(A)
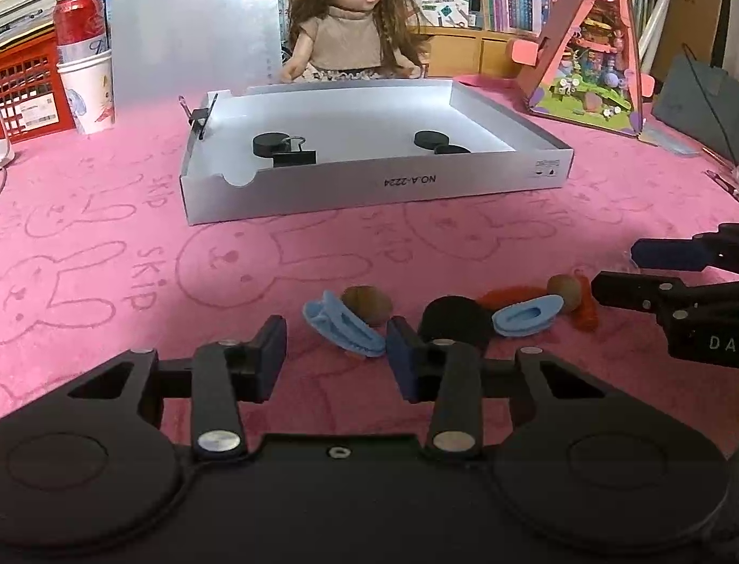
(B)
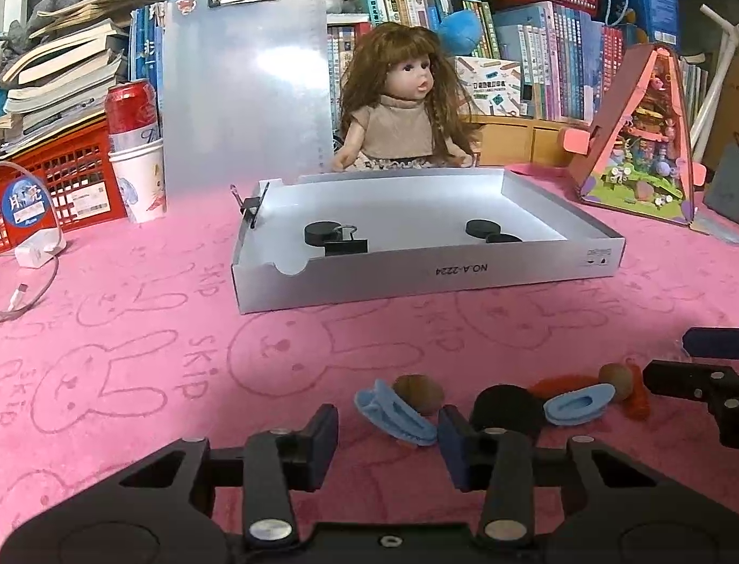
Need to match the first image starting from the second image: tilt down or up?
Down
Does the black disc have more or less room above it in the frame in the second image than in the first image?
More
